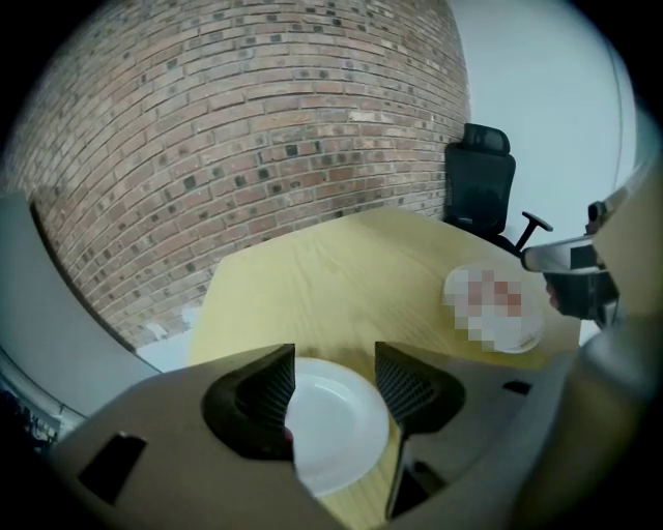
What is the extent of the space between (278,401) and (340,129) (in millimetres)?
751

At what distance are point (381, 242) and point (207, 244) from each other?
635 millimetres

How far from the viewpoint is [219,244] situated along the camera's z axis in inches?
21.15

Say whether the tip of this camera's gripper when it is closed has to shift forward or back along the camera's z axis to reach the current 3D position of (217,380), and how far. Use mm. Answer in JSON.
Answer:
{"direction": "back", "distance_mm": 67}

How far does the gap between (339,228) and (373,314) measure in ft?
0.952

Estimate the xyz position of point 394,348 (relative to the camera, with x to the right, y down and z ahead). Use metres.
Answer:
(0.035, 0.048, 0.081)

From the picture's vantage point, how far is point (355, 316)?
0.193 metres

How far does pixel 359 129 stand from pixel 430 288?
2.230ft

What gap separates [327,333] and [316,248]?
8.40 inches

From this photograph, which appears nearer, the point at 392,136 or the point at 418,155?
the point at 392,136

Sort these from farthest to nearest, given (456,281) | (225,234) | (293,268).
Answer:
1. (225,234)
2. (293,268)
3. (456,281)

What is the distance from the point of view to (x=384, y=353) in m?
0.083

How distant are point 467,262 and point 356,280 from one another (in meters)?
0.208

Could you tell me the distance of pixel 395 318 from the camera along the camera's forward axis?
180 millimetres

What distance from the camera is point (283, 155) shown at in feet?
1.574

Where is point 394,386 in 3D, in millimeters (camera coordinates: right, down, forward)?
(32, 65, 68)

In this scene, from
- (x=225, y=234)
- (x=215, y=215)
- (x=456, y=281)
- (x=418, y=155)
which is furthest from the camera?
(x=418, y=155)

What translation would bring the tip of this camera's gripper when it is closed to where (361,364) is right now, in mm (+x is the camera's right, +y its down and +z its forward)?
(19, 49, 33)

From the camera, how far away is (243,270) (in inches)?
12.93

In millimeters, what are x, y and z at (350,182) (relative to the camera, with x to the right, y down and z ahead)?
(71, -365, 635)

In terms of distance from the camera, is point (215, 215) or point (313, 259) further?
point (215, 215)

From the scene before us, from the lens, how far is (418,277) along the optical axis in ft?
0.746

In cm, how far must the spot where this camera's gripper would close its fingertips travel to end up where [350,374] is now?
4.6

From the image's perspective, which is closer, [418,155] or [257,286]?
[257,286]

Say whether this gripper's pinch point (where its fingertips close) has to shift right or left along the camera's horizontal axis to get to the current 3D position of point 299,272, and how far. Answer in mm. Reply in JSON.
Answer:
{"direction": "left", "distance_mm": 73}

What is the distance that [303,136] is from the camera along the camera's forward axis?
0.467 meters

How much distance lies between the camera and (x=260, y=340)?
7.16 inches
